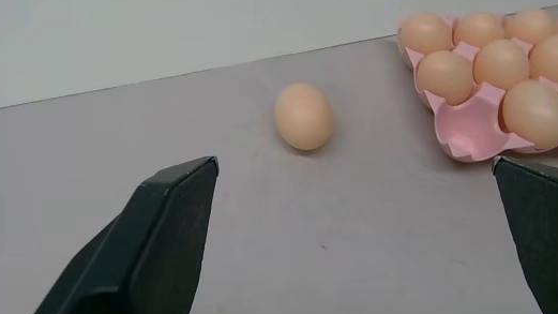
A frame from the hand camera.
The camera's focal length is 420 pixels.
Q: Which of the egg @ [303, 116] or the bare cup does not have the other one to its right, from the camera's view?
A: The bare cup
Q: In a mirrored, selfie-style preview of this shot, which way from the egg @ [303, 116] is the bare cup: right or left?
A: Left
